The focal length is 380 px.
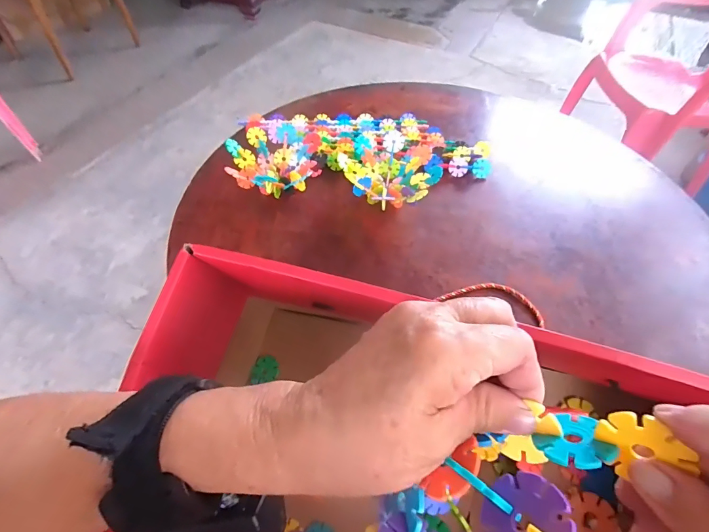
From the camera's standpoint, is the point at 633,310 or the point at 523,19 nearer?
the point at 633,310

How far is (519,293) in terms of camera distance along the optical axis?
1.601ft

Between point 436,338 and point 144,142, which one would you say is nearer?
point 436,338

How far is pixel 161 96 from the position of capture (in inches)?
62.97

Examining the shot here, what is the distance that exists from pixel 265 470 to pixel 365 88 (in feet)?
2.622

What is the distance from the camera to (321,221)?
55.9cm

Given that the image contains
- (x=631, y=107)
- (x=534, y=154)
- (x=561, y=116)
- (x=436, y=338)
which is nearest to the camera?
(x=436, y=338)

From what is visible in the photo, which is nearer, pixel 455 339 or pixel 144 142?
pixel 455 339

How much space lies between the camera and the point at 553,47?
2.016 m

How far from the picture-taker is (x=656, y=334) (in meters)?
0.457

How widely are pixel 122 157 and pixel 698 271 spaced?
1.635m

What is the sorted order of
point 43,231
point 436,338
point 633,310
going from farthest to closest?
point 43,231, point 633,310, point 436,338

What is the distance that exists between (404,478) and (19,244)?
1.470 meters

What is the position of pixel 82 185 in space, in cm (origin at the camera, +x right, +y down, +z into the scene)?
(-93.4, -27.5, 128.8)

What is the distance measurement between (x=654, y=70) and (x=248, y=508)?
5.122ft

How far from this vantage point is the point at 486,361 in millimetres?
144

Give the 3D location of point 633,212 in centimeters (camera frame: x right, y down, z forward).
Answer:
(43.0, -8.2, 57.8)

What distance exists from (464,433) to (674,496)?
0.241 feet

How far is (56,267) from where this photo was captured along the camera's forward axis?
1.093m

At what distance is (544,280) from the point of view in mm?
505

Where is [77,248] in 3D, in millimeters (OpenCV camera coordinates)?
(-839, -53, 1138)

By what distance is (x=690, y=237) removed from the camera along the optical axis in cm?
55.3

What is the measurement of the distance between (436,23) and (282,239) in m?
2.066
